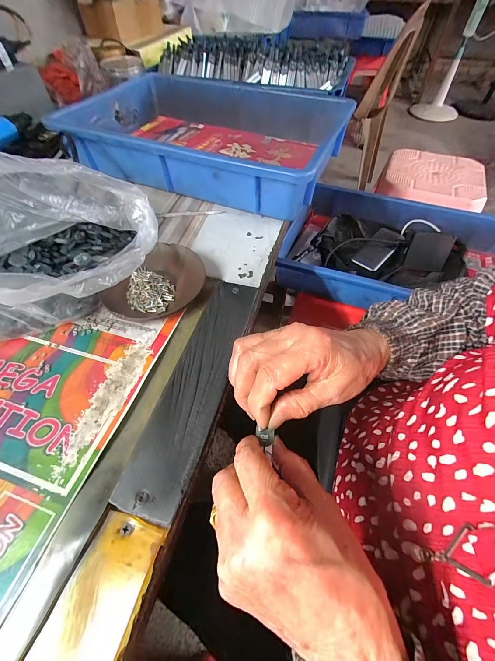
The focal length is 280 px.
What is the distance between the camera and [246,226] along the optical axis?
0.399 meters

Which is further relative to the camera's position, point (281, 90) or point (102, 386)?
point (281, 90)

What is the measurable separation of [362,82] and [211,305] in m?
2.108

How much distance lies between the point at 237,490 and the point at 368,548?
163 millimetres

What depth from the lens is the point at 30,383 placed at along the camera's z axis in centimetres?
25.5

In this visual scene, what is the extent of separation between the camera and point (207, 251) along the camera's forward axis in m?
0.365

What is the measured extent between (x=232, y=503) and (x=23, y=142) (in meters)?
0.710

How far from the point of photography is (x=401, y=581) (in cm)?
19.6

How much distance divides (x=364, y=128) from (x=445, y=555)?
6.087 ft

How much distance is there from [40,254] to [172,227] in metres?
0.165

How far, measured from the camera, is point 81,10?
25.17 inches

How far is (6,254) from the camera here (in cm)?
30.4

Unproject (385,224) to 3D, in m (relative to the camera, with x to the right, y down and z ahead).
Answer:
(0.320, -0.246, 0.643)

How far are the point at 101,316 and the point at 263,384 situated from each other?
208mm

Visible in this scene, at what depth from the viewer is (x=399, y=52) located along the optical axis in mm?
1067

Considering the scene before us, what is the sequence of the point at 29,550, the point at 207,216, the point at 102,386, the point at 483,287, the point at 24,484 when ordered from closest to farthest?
the point at 29,550
the point at 24,484
the point at 102,386
the point at 483,287
the point at 207,216

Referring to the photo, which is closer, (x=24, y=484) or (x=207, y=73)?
(x=24, y=484)

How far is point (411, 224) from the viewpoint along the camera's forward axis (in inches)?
23.57

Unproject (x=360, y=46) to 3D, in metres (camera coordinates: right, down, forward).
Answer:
(0.583, -1.468, 1.429)

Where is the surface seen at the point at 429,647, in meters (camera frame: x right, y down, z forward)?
(0.111, 0.194, 0.169)

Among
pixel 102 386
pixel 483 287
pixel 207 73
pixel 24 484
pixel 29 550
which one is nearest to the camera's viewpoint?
pixel 29 550

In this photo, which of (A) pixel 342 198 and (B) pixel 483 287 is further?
(A) pixel 342 198

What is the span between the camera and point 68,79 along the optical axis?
1.946 ft
